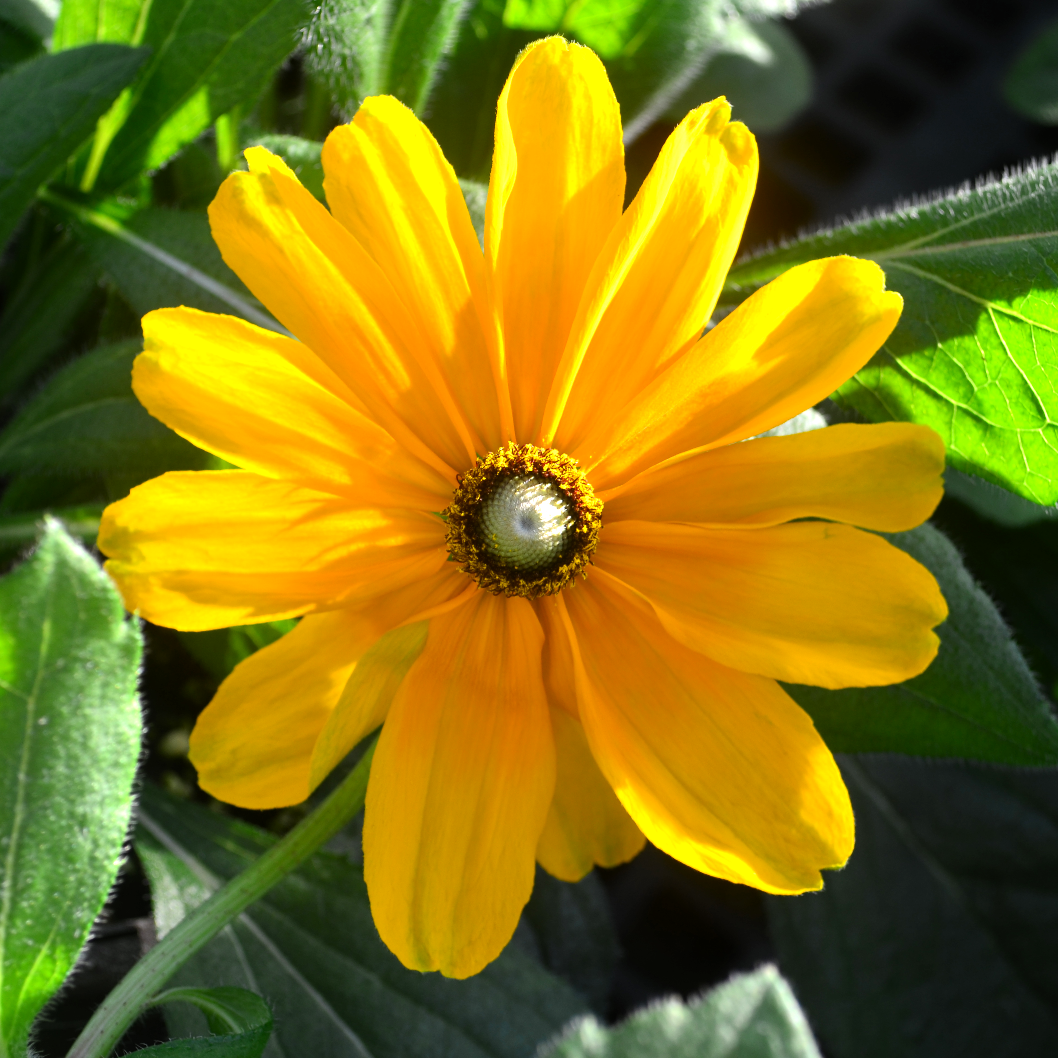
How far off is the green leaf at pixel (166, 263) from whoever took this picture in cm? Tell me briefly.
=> It's 23.1 cm away.
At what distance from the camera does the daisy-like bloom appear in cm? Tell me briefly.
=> Maybe 19.5 cm.
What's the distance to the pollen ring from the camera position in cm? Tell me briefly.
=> Looks like 19.5 cm.
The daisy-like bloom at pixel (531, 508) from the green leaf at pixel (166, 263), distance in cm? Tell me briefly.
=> Looks like 6.9 cm.
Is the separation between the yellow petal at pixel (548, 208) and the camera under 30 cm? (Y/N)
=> Y
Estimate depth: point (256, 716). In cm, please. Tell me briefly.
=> That's 18.9 cm.
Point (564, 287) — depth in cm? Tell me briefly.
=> Its depth is about 18.9 cm.
